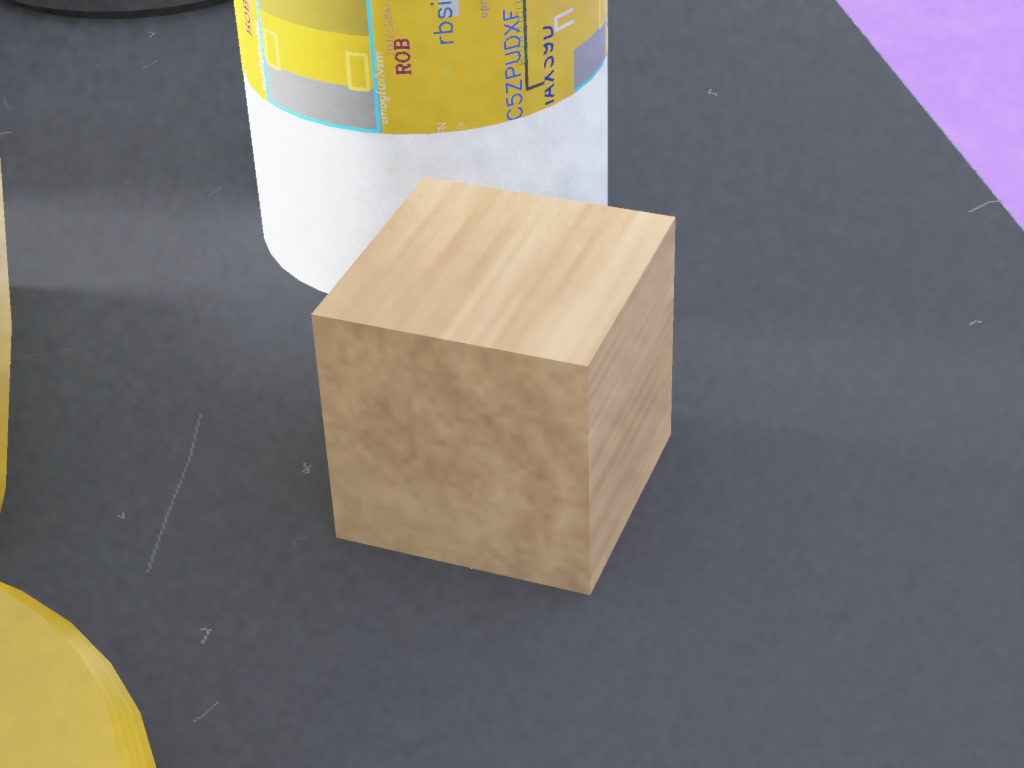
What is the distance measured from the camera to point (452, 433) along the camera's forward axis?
0.303 meters

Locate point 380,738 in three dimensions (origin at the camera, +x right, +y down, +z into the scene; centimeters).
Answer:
(-2.0, 5.4, 28.8)

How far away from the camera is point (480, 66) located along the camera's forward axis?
1.166 ft

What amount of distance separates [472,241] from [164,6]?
21.6cm

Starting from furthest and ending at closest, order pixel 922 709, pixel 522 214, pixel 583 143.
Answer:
pixel 583 143
pixel 522 214
pixel 922 709

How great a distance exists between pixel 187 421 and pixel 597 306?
3.78 inches

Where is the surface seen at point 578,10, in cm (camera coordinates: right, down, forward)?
(1.3, -7.2, 36.5)

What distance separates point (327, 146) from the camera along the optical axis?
1.208 ft

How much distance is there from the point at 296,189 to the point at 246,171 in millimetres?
57

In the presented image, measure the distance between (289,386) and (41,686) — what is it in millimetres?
123

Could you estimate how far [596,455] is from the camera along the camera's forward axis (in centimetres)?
30.0

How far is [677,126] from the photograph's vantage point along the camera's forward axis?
1.460 ft

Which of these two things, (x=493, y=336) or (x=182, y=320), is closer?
(x=493, y=336)

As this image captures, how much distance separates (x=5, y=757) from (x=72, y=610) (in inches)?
2.97

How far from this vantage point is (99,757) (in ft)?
0.784

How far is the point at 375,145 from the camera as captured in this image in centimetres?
36.4

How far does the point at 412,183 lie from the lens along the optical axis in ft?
1.207

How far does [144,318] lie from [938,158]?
0.182 metres

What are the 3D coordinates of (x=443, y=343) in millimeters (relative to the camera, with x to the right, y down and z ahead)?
(-11, -6, 293)

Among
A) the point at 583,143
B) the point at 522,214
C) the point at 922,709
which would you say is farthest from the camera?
the point at 583,143

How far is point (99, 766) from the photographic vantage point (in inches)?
9.35

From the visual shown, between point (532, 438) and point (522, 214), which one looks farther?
point (522, 214)
